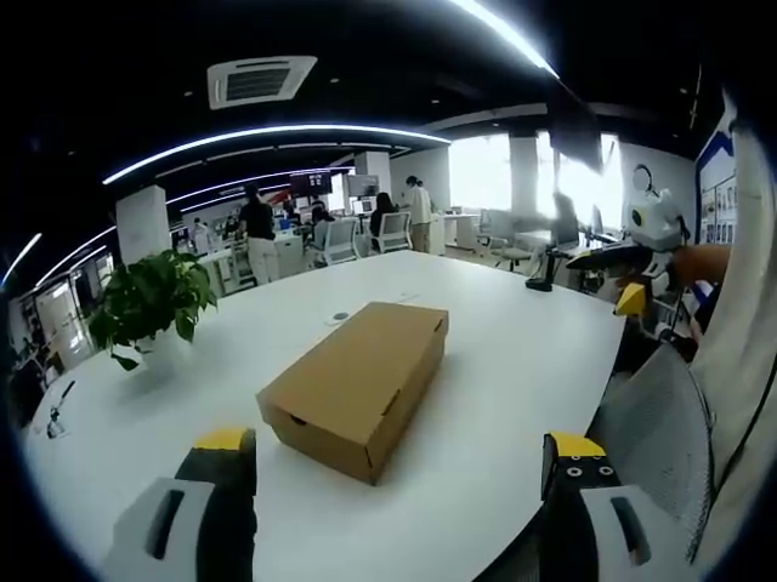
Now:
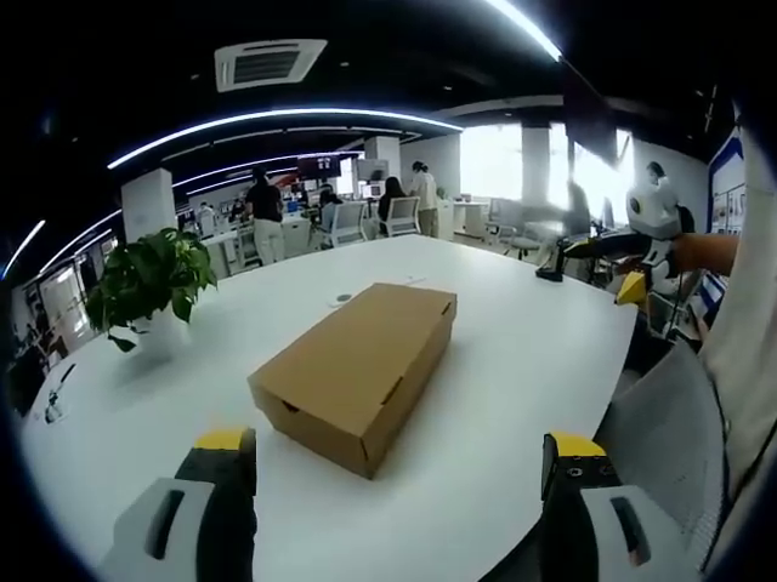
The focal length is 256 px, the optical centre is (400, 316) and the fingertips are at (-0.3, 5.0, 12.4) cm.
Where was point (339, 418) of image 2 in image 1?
[344, 429]
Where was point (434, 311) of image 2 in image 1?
[427, 327]
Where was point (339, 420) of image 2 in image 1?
[344, 431]
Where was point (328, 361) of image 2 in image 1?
[331, 378]
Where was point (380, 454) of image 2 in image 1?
[382, 461]
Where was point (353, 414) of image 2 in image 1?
[357, 425]
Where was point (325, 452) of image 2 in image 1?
[330, 462]
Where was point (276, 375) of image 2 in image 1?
[282, 392]
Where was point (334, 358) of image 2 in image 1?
[336, 375]
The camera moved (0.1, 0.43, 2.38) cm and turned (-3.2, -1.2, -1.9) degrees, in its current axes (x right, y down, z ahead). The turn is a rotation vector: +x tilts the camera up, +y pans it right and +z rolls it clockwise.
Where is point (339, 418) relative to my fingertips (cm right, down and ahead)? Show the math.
In image 1: (344, 429)
Lens distortion: small
Corrected for the turn = (344, 429) rotated by (3.2, 1.2, 1.9) degrees = (347, 410)
Shift in x = 347 − 339 = 8 px, too small to triangulate
Estimated depth ≈ 20.2 cm
Right of the camera ≈ -5.2 cm
Down from the camera ≈ 8.7 cm
Offset = (right, down, depth) − fingertips = (-5.2, 8.7, 20.2) − (-0.3, 5.0, 12.4) = (-4.9, 3.7, 7.8) cm
Would closing now pinch that exact spot? no
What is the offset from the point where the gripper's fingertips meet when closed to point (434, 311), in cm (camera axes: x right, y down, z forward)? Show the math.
In image 1: (427, 327)
Lens distortion: small
Corrected for the turn = (427, 327) rotated by (3.2, 1.2, 1.9) degrees = (432, 314)
Shift in y = 314 − 311 = 3 px, too small to triangulate
Estimated depth ≈ 36.8 cm
Right of the camera = (x − centre x) × depth / focal length = (434 − 400) × 36.8 / 256 = 4.9 cm
Down from the camera = (y − centre y) × depth / focal length = (311 − 316) × 36.8 / 256 = -0.7 cm
Offset = (right, down, depth) − fingertips = (4.9, -0.7, 36.8) − (-0.3, 5.0, 12.4) = (5.2, -5.7, 24.4) cm
Would closing now pinch that exact spot? no
